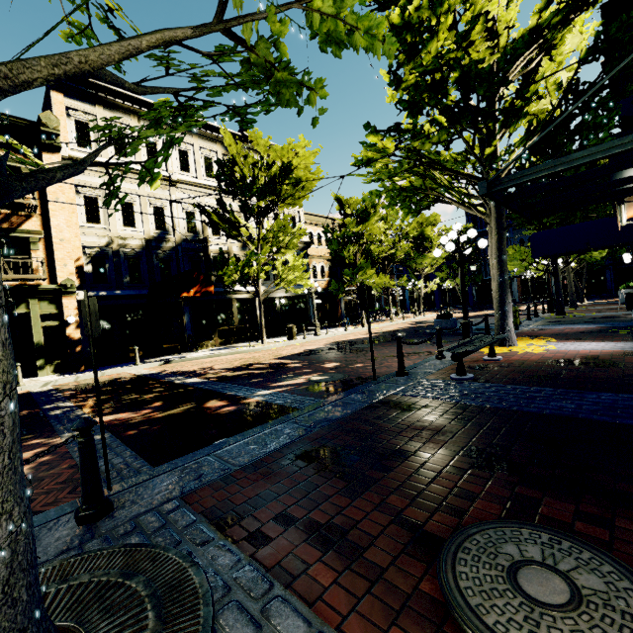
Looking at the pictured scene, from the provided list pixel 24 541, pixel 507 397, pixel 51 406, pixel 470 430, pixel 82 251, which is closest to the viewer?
pixel 24 541

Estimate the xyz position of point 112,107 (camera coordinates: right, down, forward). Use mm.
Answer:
(-10728, -10988, 16625)

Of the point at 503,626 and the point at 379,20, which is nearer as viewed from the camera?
the point at 503,626

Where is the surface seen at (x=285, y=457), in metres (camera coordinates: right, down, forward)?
(-0.36, 1.63, 3.65)

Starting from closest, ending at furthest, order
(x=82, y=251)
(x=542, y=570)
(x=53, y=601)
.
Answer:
1. (x=542, y=570)
2. (x=53, y=601)
3. (x=82, y=251)

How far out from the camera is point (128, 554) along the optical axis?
89.9 inches

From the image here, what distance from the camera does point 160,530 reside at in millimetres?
2529

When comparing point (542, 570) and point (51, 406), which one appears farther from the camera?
point (51, 406)

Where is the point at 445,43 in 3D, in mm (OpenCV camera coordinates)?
(2538, -5377, 6223)

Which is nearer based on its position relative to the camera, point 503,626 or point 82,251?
point 503,626

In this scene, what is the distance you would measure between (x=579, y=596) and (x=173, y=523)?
2710 mm

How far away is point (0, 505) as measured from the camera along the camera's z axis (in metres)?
1.42

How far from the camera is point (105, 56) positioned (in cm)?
165

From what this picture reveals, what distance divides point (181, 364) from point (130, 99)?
14.5 meters

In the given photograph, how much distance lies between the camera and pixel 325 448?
3754 mm

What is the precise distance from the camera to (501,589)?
1687 millimetres

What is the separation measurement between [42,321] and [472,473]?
681 inches

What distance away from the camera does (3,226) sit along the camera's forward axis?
1318 centimetres

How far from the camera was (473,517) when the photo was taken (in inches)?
91.9

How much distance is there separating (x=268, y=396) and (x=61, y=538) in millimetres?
4505

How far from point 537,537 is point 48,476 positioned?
5.29 metres

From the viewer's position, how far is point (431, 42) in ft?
18.8

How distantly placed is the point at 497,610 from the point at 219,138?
80.5 feet
